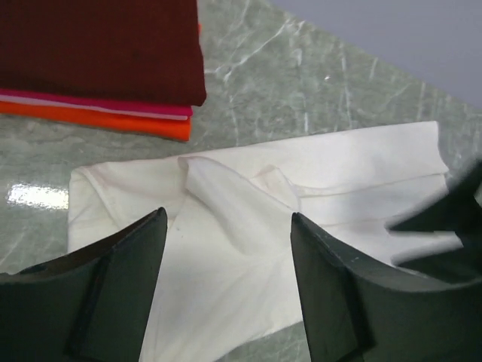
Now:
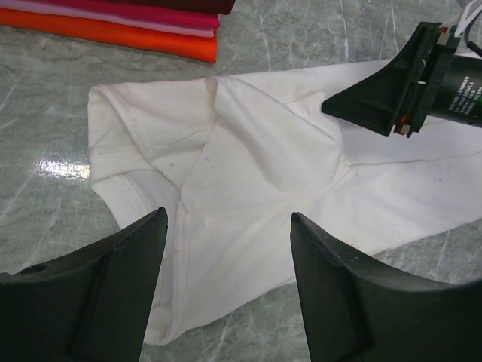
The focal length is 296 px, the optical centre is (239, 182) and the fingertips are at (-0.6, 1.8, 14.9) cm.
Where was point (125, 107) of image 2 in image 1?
[104, 187]
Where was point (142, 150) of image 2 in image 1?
[118, 223]
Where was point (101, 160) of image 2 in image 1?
[79, 234]
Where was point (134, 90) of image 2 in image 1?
[113, 169]
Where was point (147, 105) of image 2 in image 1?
[125, 182]
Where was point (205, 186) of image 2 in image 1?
[176, 254]
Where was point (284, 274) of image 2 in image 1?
[246, 333]
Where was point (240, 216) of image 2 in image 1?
[207, 280]
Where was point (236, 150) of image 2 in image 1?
[205, 220]
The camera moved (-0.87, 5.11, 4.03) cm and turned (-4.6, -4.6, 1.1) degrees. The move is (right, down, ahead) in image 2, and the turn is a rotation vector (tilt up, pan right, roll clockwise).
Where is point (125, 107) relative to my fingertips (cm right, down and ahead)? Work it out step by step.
Match in image 1: (104, 187)
Lens distortion: small
Without the rotation = (104, 187) rotated by (4.6, 4.6, -1.1) degrees = (131, 166)
Disparity in y = 166 - 107 = 59 px
Pixels from centre = 166 - 182 = -16 px
Depth = (focal length * move down - pixels from centre * move ahead) / disparity = (296 * 5.11 - (-16) * 4.03) / 59 = (1512.56 - (-64.48)) / 59 = 1577.04 / 59 = 26.7 cm
Right of the camera ~ -10.4 cm
Down from the camera ~ -6.8 cm
From the fingertips = (right, down, depth) - fingertips = (-10.4, -6.8, 26.7) - (-0.6, 1.8, 14.9) = (-9.8, -8.6, 11.8) cm
Between the fingers? no
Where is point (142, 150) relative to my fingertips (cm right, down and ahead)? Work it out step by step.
Match in image 1: (118, 223)
Lens distortion: small
Without the rotation = (118, 223) rotated by (4.6, 4.6, -1.1) degrees = (146, 200)
Disparity in y = 200 - 150 = 50 px
Pixels from centre = 200 - 182 = 18 px
Depth = (focal length * move down - pixels from centre * move ahead) / disparity = (296 * 5.11 - 18 * 4.03) / 50 = (1512.56 - 72.54) / 50 = 1440.02 / 50 = 28.8 cm
Right of the camera = (x - centre x) * depth / focal length = (142 - 239) * 28.8 / 296 = -9.4 cm
Down from the camera = (y - centre y) * depth / focal length = (150 - 182) * 28.8 / 296 = -3.1 cm
From the fingertips = (right, down, depth) - fingertips = (-9.4, -3.1, 28.8) - (-0.6, 1.8, 14.9) = (-8.8, -4.9, 13.9) cm
Between the fingers? no
